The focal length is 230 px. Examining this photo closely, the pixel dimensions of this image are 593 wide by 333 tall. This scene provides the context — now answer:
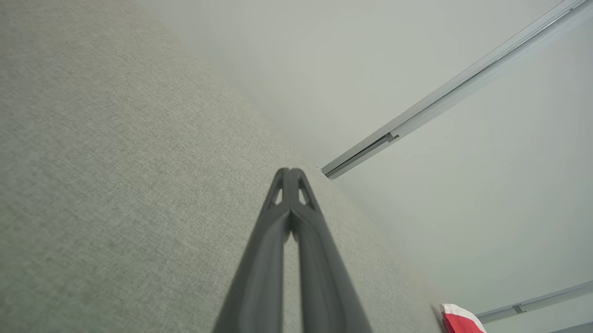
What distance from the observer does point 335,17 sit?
573mm

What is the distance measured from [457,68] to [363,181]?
0.42 metres

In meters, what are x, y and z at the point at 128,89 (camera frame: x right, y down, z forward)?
(-0.162, -0.067, 0.215)

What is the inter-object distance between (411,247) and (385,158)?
1.430ft

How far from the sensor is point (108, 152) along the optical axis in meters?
0.17

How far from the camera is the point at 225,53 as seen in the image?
65.2cm

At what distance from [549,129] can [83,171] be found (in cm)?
100.9

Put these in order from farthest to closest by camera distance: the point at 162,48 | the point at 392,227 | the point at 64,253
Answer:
the point at 392,227 > the point at 162,48 > the point at 64,253

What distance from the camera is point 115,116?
0.617 feet

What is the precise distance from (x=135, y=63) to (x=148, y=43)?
64mm

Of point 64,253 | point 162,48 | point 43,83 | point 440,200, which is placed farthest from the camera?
point 440,200

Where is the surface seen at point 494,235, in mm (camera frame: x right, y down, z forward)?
(746, 291, 827)

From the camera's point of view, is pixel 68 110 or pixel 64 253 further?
pixel 68 110

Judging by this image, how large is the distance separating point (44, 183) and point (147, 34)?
256 millimetres

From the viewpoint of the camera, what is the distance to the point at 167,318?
138 millimetres

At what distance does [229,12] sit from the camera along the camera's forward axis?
1.967 ft

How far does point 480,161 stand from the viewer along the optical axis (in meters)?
0.70

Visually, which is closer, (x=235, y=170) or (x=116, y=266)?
(x=116, y=266)

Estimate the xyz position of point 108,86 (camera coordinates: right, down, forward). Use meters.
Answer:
(-0.170, -0.065, 0.201)

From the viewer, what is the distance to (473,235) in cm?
84.3

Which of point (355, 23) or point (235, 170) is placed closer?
point (235, 170)

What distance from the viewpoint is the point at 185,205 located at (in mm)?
188

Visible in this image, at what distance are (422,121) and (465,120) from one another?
0.395 feet
